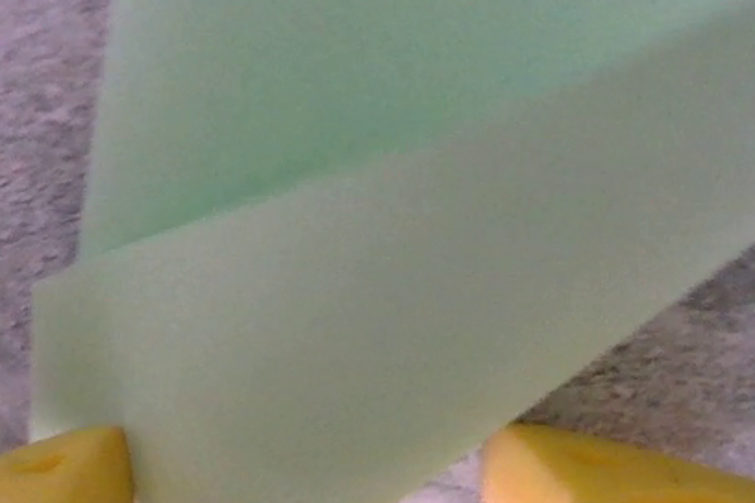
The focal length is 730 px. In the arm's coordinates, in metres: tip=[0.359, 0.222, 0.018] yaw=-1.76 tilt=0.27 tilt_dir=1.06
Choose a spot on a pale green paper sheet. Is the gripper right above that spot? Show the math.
Pale green paper sheet: pixel (491, 100)
Going straight down, the gripper lands at: (319, 457)
Offset right in the picture ~ 0.018 m
Offset up in the picture ~ 0.048 m
Picture right, in the arm's axes = (cos(yaw), sin(yaw)) = (cos(-1.76), sin(-1.76)) = (-0.188, -0.982)
Picture up, in the arm's axes = (-sin(yaw), cos(yaw)) = (0.982, -0.188)
Move = offset right * picture right + offset up * picture up = 0.018 * (-0.188, -0.982) + 0.048 * (0.982, -0.188) = (0.044, -0.027) m
New position = tip + move = (0.359, 0.222) + (0.044, -0.027) = (0.403, 0.195) m
Length of the move = sqrt(0.044**2 + (-0.027)**2) = 0.052 m
Lined up (within 0.02 m)? 0.052 >= 0.02, so no
